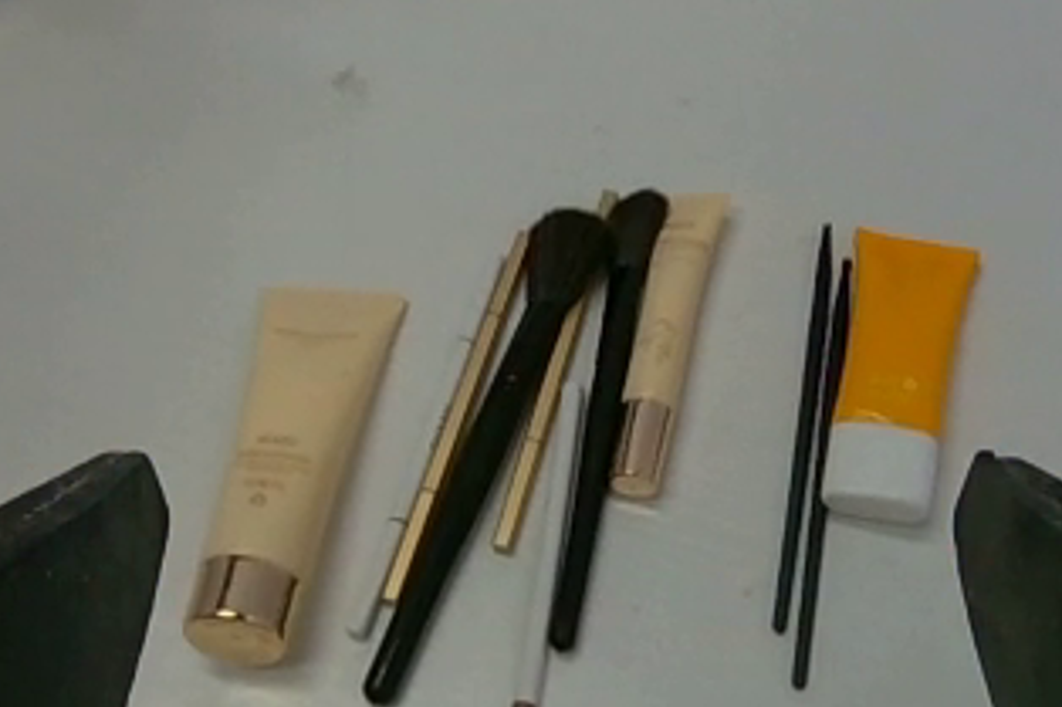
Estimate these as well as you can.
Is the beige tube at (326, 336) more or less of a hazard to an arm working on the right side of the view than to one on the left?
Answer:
less
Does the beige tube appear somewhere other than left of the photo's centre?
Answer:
no
